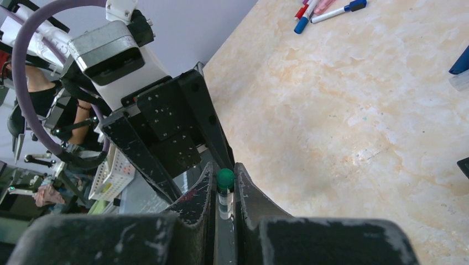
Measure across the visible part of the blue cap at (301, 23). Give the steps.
Actual span ~ 3.6 cm
Edge pixels: (296, 33), (305, 17)
Apparent span = sqrt((305 - 296)**2 + (33 - 17)**2) = 18 px
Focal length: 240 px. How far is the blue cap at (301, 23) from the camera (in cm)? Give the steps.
Depth = focal length * actual span / apparent span = 240 * 3.6 / 18 = 48.0 cm
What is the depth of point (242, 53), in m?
0.642
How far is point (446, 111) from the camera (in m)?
0.248
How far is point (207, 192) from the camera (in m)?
0.094
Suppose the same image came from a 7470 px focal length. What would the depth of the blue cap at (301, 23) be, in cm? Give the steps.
Depth = focal length * actual span / apparent span = 7470 * 3.6 / 18 = 1494.0 cm
